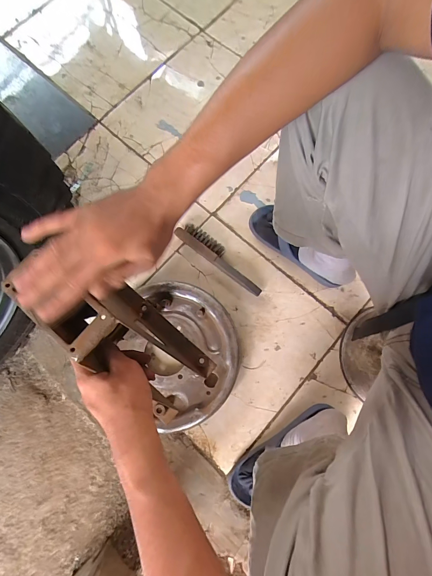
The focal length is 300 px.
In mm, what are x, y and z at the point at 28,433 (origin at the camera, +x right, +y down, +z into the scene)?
(-395, 308, 636)

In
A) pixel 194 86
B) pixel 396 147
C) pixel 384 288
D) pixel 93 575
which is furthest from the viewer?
pixel 194 86

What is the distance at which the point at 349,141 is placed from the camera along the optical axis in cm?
30.2

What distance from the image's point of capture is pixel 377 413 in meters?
0.36

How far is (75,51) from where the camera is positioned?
0.79 metres

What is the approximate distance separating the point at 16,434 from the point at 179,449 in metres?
0.35

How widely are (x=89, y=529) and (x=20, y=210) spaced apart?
0.61 m

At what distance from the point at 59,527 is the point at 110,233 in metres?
0.65

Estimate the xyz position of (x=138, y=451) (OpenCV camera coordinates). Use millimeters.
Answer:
(-65, 137, 252)

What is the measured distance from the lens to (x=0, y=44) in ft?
2.55

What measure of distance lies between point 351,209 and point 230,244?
0.37 meters

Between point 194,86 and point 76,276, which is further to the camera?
point 194,86

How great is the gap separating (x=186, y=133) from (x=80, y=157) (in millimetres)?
598

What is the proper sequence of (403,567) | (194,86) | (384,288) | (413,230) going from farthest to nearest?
(194,86) → (384,288) → (413,230) → (403,567)

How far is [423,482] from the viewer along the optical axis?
270 mm

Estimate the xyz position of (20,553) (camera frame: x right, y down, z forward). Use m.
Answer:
(-0.382, 0.517, 0.587)

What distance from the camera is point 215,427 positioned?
0.62 meters

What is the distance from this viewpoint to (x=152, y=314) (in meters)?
0.41

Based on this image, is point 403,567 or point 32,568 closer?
point 403,567

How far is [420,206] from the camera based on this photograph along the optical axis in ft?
1.06

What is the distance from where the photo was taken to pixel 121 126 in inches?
30.11

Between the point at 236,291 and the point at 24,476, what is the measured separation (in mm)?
580

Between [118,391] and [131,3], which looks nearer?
[118,391]
